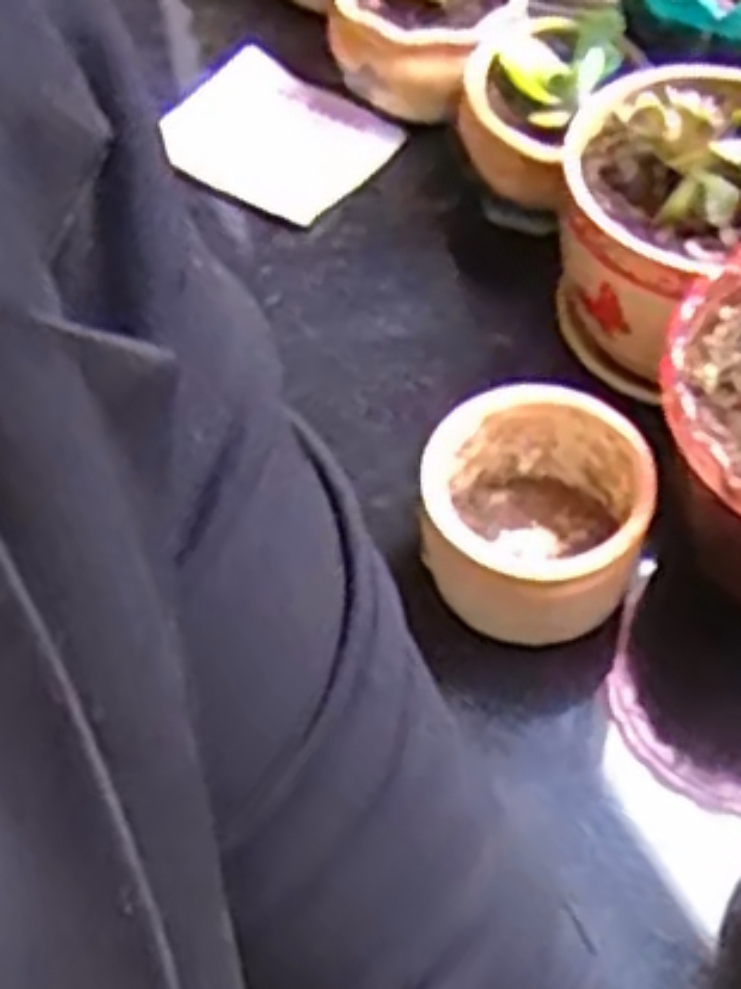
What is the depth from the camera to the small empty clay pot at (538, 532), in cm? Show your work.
Opposite edges: (538, 383), (538, 649)
Real size parallel to the image plane: about 10.8 cm
Size in pixels = 649 - 383 = 266 px
Focal length: about 1380 px
Distance = focal length * real size / size in pixels = 1380 * 10.8 / 266 = 56.0 cm
